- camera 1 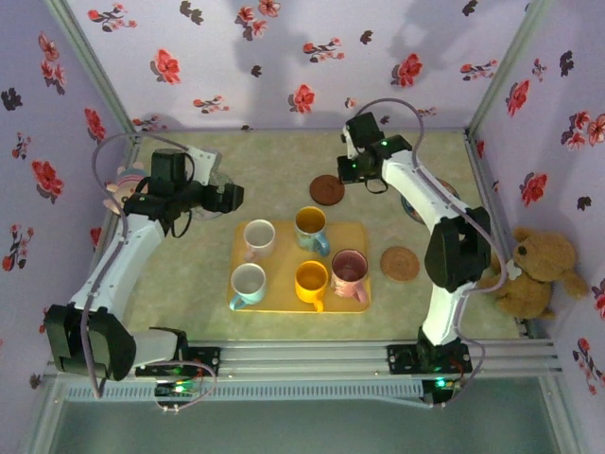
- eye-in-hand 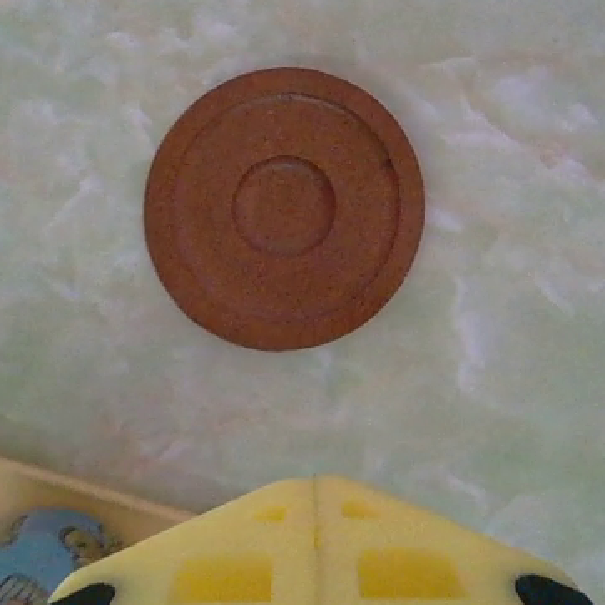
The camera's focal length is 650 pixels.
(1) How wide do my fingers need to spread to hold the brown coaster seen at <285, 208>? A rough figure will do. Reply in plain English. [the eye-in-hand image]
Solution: Maybe 4 inches.
